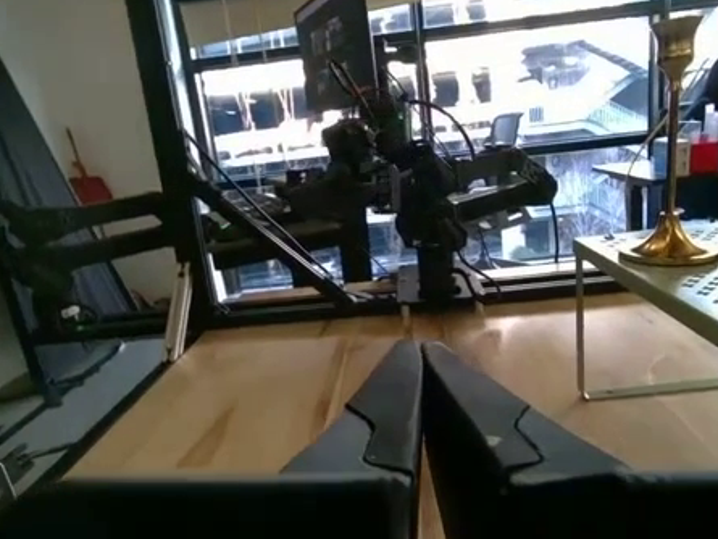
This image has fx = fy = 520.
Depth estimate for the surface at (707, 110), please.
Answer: Around 218.8 cm.
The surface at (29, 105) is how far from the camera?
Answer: Around 330.3 cm.
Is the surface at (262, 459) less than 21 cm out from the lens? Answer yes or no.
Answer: No.
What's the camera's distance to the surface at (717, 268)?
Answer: Around 32.8 cm.
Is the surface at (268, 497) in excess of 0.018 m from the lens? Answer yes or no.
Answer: Yes.
